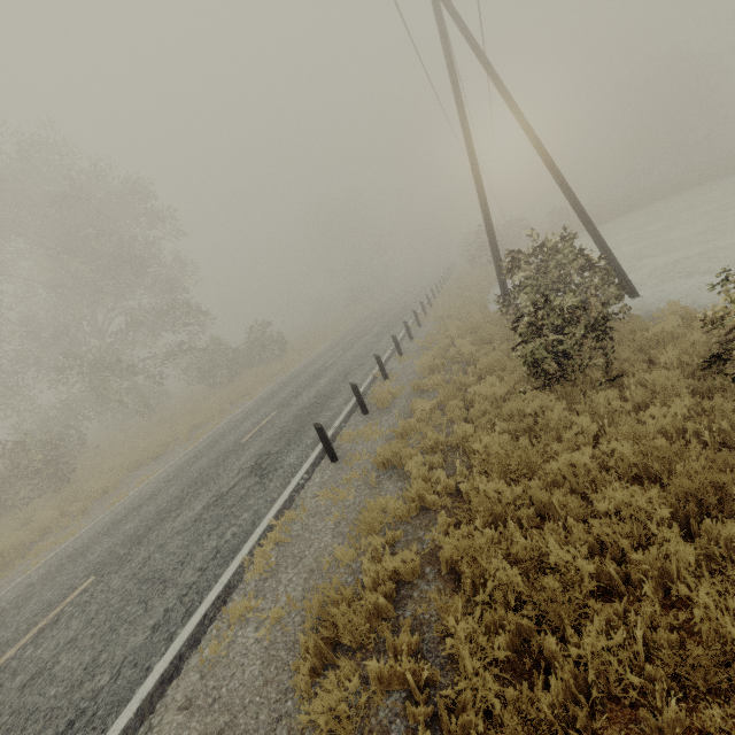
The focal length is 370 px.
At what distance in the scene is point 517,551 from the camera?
13.7ft

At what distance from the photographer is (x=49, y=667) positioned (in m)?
5.42

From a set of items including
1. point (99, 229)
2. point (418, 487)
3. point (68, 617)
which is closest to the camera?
point (418, 487)

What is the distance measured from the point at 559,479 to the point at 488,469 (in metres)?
1.02

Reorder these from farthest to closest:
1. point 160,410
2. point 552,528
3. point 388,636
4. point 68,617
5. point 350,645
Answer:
point 160,410 → point 68,617 → point 552,528 → point 350,645 → point 388,636

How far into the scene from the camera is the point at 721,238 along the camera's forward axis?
49.2ft

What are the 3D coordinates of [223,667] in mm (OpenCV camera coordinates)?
(-1794, 3738, 4574)

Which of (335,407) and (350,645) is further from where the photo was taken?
(335,407)

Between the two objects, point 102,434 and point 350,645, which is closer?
point 350,645

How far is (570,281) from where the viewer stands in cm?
1005

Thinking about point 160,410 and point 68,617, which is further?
point 160,410

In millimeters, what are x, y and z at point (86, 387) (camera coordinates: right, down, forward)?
(-15078, 1079, 19734)

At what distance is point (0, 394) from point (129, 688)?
2491 centimetres

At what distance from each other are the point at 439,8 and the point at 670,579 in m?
14.6

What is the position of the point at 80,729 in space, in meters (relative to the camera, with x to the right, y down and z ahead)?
(-3.36, 4.24, 4.30)

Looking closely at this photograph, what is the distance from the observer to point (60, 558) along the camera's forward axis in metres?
9.16

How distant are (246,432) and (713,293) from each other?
14642 millimetres

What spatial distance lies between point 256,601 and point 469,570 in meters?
3.30

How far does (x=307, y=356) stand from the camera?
2577cm

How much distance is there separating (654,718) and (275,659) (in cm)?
375

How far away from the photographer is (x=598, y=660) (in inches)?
116

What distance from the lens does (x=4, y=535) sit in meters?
12.9

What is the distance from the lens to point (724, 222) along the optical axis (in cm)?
1734
